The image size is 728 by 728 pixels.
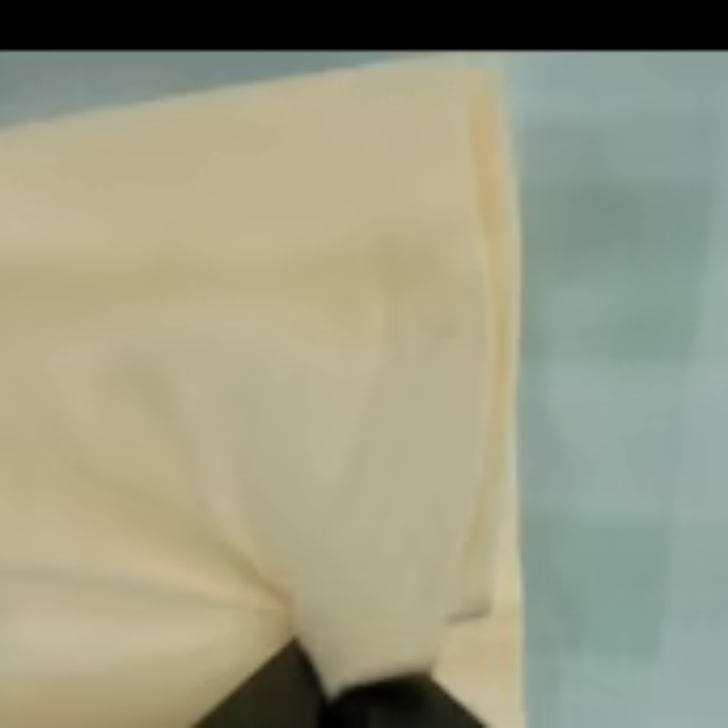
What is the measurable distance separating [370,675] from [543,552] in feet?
0.310

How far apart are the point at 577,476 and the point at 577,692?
63mm

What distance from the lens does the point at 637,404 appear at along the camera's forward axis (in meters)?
0.232

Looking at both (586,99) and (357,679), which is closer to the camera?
(357,679)

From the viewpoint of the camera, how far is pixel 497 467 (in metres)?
0.236

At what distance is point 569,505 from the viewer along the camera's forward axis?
24.1 cm

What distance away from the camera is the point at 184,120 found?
0.227 meters

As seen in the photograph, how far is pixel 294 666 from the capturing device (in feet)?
0.533

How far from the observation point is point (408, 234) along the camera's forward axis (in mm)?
225

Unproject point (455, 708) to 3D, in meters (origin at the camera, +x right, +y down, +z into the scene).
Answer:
(0.014, 0.053, 0.146)

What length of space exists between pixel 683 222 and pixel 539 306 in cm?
3.5

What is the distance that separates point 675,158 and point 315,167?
7.8 cm

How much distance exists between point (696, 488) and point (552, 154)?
0.087 m

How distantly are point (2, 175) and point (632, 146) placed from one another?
0.142 m

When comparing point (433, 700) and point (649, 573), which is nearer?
point (433, 700)

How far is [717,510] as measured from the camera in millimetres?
238

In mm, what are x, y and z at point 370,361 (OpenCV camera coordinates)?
(1, 0, 228)

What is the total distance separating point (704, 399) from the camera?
0.755 feet

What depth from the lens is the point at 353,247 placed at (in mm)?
225

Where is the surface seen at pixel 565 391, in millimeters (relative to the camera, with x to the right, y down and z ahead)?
(48, 7, 233)

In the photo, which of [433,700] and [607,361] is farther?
[607,361]
